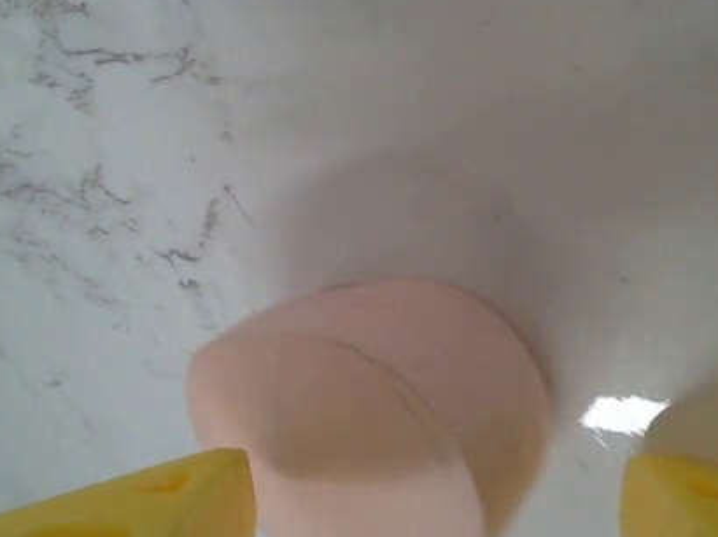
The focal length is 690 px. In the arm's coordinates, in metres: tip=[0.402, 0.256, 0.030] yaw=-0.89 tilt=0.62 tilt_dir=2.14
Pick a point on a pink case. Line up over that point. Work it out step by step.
Pink case: pixel (372, 425)
Spot straight below the gripper: (437, 482)
Offset right in the picture: about -0.004 m
Offset up in the picture: about 0.014 m
Picture right, in the arm's axes = (cos(yaw), sin(yaw)) = (cos(-0.89), sin(-0.89)) = (0.629, -0.777)
Picture up, in the arm's axes = (-sin(yaw), cos(yaw)) = (0.777, 0.629)
Move = offset right * picture right + offset up * picture up = -0.004 * (0.629, -0.777) + 0.014 * (0.777, 0.629) = (0.008, 0.012) m
Goal = tip + move = (0.402, 0.256) + (0.008, 0.012) = (0.410, 0.268) m
Distance to move = sqrt(0.008^2 + 0.012^2) = 0.014 m
Lined up to begin with (within 0.02 m)? 0.014 < 0.02, so yes
